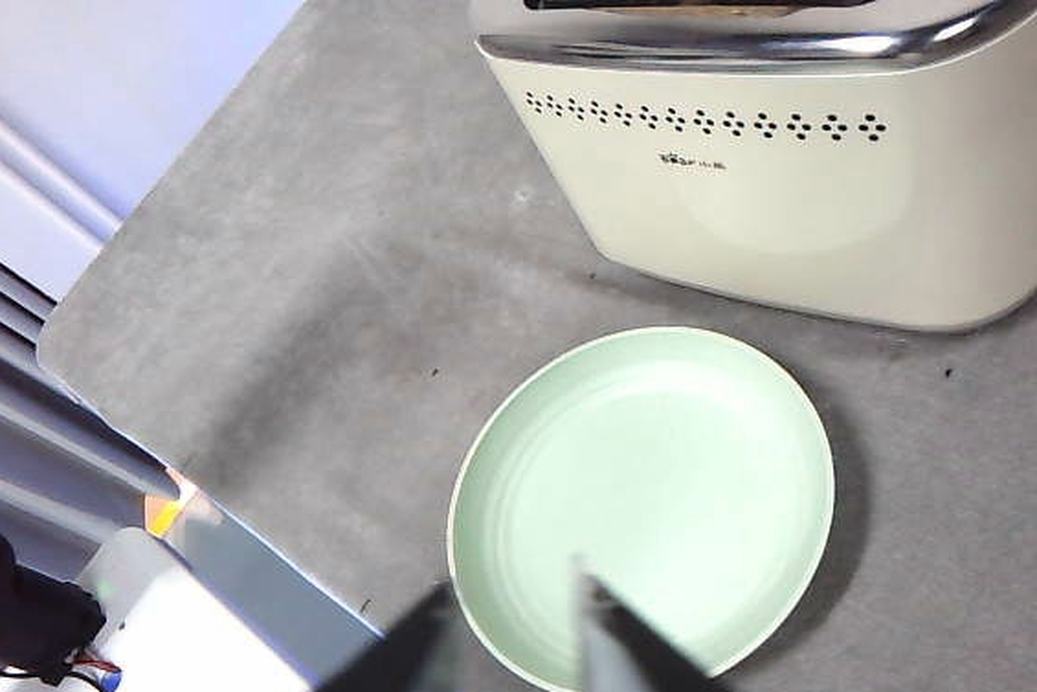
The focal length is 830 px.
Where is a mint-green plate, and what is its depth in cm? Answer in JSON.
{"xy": [661, 457], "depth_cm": 42.8}
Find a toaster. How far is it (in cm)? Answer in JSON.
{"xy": [865, 160], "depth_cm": 30.6}
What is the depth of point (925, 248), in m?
0.34
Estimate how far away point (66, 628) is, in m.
0.53
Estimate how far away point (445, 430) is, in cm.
51.4
